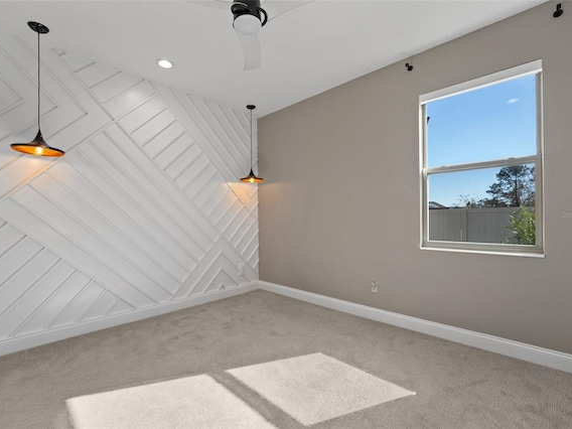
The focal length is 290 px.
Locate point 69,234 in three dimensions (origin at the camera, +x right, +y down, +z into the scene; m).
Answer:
(-2.09, 0.19, 2.70)

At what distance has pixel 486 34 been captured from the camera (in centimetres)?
252

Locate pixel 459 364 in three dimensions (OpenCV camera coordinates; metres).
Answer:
(1.34, 1.16, 2.28)

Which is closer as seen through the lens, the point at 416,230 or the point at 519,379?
the point at 519,379

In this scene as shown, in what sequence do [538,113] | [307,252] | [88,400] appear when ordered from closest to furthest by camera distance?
[88,400] < [538,113] < [307,252]

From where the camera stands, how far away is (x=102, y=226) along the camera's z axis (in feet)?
9.55

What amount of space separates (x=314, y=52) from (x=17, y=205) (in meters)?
3.04

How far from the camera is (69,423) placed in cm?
159

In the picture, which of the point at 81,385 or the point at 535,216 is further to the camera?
the point at 535,216

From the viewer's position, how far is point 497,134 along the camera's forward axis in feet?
8.43

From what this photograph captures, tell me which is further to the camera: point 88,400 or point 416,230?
point 416,230

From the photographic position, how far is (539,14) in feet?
7.46

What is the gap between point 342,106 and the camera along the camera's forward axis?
352 cm

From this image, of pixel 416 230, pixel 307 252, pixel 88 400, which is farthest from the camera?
pixel 307 252

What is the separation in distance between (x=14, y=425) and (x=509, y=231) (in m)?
3.71

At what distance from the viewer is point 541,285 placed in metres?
2.29

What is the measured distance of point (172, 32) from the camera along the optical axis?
2.45 meters

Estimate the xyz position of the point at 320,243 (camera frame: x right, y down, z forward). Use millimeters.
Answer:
(450, 379, 3810)

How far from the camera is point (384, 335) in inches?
111

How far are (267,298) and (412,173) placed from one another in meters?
2.47

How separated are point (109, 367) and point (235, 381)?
1035 mm

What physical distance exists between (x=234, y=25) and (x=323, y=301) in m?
3.14

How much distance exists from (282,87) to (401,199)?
1.94 metres
